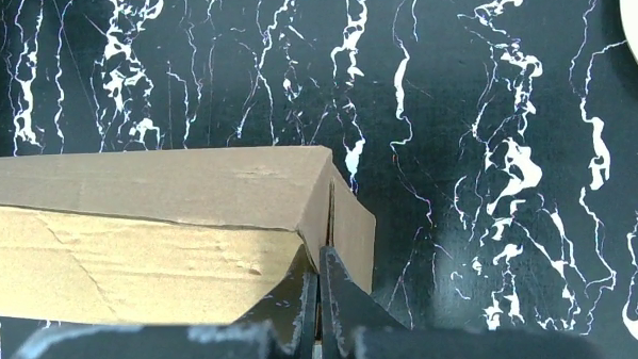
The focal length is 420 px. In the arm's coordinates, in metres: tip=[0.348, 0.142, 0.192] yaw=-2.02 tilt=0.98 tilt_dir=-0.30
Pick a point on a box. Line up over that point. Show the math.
Box: pixel (144, 237)
Spot straight below the gripper: (368, 247)
Error right in the picture ≈ -0.061 m
Error up in the picture ≈ 0.007 m
Picture right, in the arm's axes = (cos(yaw), sin(yaw)) = (cos(-2.02), sin(-2.02)) = (-0.434, -0.901)
Picture up, in the arm's axes = (-sin(yaw), cos(yaw)) = (0.901, -0.434)
Move = error right × picture right + error up × picture up = -0.061 × (-0.434, -0.901) + 0.007 × (0.901, -0.434) = (0.033, 0.052) m
Goal = tip + move = (0.348, 0.142) + (0.033, 0.052) = (0.381, 0.194) m
Length of the move = √(0.033² + 0.052²) = 0.062 m
Lined up before the move (within 0.02 m)? 0.062 ≥ 0.02, so no
